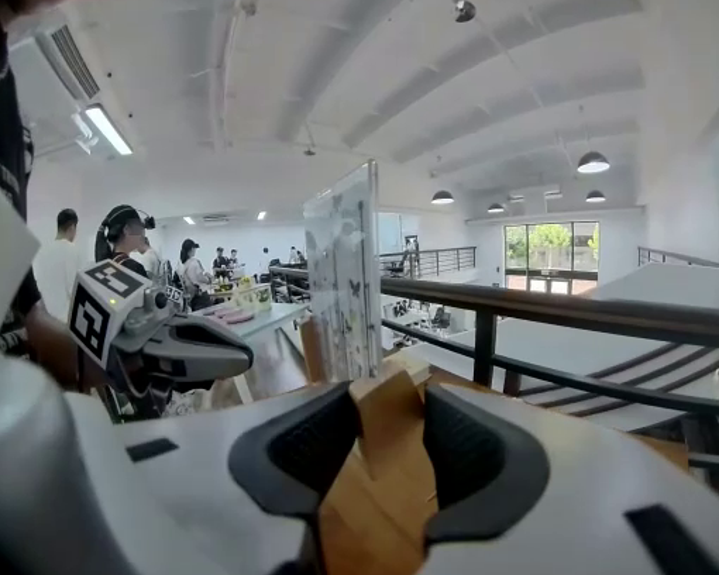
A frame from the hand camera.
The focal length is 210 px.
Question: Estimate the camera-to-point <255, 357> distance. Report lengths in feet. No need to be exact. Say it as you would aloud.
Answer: Nine feet.

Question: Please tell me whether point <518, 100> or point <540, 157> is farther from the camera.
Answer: Point <540, 157>.

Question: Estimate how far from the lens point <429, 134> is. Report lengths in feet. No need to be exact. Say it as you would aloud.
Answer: Thirteen feet.

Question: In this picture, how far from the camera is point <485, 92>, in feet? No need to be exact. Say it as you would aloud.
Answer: Eight feet.

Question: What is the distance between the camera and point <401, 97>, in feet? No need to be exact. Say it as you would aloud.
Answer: Nine feet.

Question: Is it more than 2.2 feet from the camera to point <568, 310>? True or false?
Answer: False.

